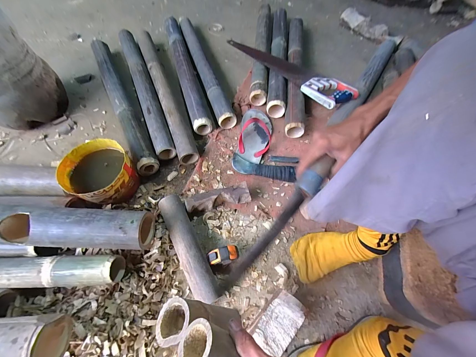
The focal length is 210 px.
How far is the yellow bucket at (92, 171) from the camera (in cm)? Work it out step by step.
Opposite edges: (55, 176), (138, 176)
Real size ≈ 21.7 cm
Size in pixels = 138 − 55 = 83 px
Distance from the camera = focal length × real size ÷ size in pixels = 210 × 21.7 ÷ 83 = 54.9 cm
